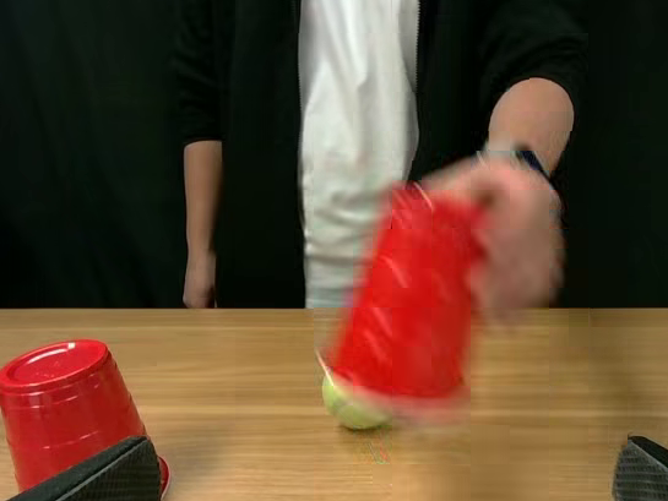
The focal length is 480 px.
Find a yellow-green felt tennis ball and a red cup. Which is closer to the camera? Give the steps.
Yellow-green felt tennis ball: at (356, 415), depth ≈ 39.6 cm
Red cup: at (66, 403), depth ≈ 27.7 cm
Comparison: 27.7 < 39.6
Answer: red cup
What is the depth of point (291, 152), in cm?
63.8
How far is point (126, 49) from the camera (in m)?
0.738
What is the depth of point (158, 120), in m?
0.768
